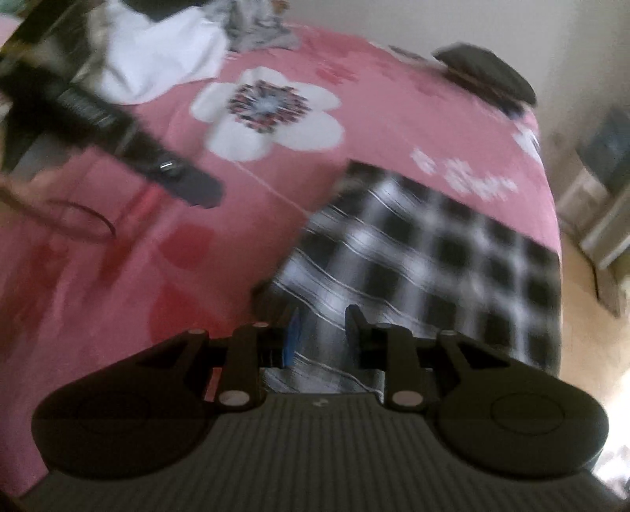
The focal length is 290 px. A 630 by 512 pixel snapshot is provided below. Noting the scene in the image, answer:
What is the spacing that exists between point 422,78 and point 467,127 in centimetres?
25.8

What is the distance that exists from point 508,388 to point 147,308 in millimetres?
257

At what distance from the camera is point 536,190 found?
0.426 m

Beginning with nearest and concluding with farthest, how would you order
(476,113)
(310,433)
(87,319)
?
(310,433)
(87,319)
(476,113)

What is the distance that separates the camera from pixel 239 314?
0.233 metres

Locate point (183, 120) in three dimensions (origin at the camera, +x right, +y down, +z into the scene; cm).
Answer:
(-20.4, -19.0, 37.9)

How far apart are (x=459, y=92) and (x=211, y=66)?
0.611 m

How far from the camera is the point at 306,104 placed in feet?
1.464

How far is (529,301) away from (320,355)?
0.234m

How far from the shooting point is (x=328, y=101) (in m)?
0.465

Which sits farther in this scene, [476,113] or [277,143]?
[476,113]

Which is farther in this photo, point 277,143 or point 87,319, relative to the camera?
point 277,143

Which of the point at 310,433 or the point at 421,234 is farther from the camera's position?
the point at 421,234

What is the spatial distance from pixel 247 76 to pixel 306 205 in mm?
359

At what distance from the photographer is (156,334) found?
209mm

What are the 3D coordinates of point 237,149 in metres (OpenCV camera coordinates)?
(-0.105, -0.125, 0.354)

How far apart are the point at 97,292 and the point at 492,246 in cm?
41.7

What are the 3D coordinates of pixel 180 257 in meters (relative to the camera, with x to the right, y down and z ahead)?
(-0.130, 0.010, 0.254)

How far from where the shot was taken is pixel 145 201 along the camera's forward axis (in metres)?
0.284

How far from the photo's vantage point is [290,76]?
20.30 inches

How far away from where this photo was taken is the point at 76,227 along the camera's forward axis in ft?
0.819

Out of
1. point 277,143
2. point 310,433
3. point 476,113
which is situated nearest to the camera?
point 310,433

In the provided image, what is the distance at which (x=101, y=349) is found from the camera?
0.190 metres
